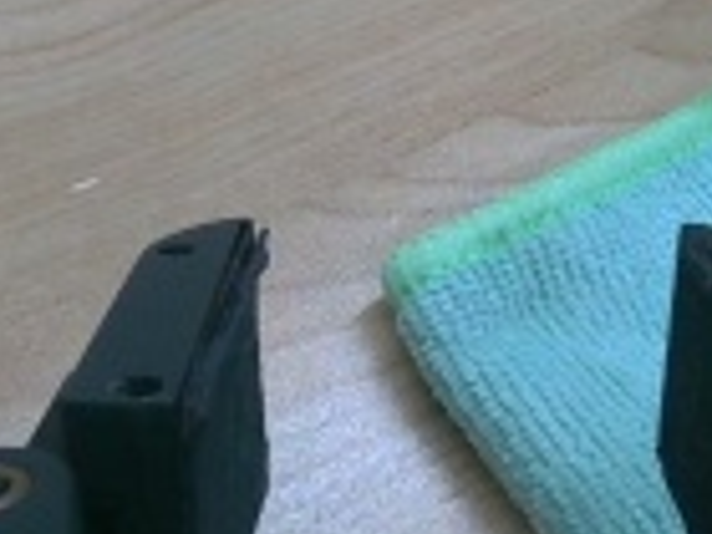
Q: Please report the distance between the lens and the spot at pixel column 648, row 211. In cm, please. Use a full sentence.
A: The spot at pixel column 648, row 211 lies at roughly 15.4 centimeters from the camera.
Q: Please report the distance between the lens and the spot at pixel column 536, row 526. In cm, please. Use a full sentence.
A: The spot at pixel column 536, row 526 lies at roughly 13.1 centimeters from the camera.
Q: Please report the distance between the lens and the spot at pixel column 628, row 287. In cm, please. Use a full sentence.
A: The spot at pixel column 628, row 287 lies at roughly 14.6 centimeters from the camera.
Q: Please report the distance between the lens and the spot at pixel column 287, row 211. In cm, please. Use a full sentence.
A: The spot at pixel column 287, row 211 lies at roughly 15.4 centimeters from the camera.
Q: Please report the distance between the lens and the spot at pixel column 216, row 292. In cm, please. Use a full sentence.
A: The spot at pixel column 216, row 292 lies at roughly 8.9 centimeters from the camera.
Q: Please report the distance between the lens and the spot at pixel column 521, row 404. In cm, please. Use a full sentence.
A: The spot at pixel column 521, row 404 lies at roughly 13.0 centimeters from the camera.
